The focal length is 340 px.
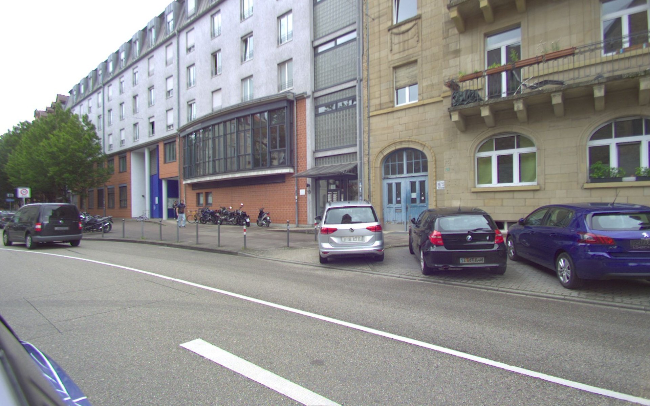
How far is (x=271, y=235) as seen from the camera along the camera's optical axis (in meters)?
15.9

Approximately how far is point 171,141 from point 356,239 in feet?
83.2

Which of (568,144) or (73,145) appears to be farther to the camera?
(73,145)

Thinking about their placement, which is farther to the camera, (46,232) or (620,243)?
(46,232)

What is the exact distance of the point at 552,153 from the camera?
1098cm

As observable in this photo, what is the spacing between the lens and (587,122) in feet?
34.0

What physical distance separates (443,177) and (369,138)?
3982 mm

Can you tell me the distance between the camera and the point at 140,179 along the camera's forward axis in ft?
117

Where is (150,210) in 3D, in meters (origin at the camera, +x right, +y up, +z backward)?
(-16.89, -0.85, -33.65)

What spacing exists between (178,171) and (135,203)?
430 inches

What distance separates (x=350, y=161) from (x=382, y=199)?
276 centimetres

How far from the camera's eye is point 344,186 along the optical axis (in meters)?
17.3

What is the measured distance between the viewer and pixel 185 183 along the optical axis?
26.4m

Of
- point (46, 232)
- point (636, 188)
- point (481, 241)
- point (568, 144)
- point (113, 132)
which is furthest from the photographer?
point (113, 132)

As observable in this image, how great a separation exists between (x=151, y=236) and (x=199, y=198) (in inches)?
351

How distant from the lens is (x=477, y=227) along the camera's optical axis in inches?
266

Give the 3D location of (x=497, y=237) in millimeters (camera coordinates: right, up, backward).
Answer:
(3386, -661, -6444)

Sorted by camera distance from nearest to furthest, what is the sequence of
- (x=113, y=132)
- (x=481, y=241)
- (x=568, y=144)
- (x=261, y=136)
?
(x=481, y=241), (x=568, y=144), (x=261, y=136), (x=113, y=132)

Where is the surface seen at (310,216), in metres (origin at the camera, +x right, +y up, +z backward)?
(-0.52, -0.75, -18.44)

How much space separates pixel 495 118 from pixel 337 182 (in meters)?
9.50

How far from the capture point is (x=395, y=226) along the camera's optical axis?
1538 centimetres

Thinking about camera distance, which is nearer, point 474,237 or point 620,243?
point 620,243

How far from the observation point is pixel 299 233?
1625cm
